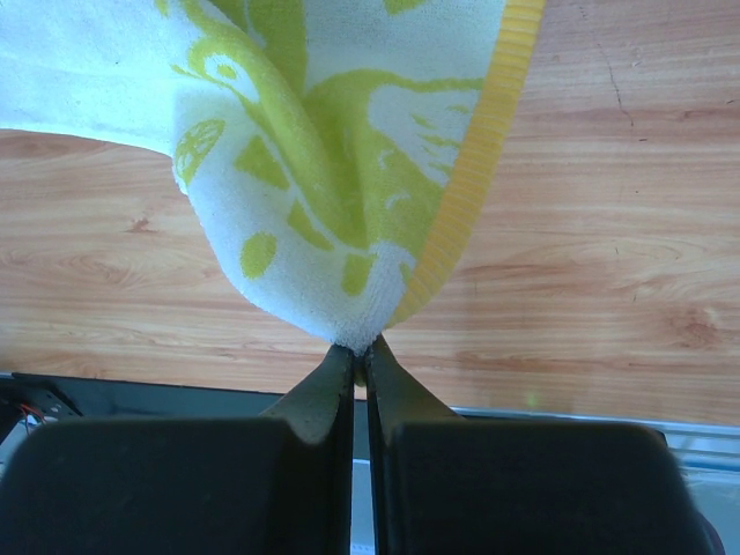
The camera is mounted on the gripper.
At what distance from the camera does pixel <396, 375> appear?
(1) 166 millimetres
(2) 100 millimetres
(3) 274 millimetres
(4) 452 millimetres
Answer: (2)
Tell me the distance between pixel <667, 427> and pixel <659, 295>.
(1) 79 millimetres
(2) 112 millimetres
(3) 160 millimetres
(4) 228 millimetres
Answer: (3)
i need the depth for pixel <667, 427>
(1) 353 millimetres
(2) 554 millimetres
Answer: (1)
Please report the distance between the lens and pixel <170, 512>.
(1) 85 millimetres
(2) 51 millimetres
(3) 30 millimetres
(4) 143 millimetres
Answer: (3)
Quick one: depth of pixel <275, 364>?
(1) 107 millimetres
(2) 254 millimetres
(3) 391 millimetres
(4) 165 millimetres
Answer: (3)
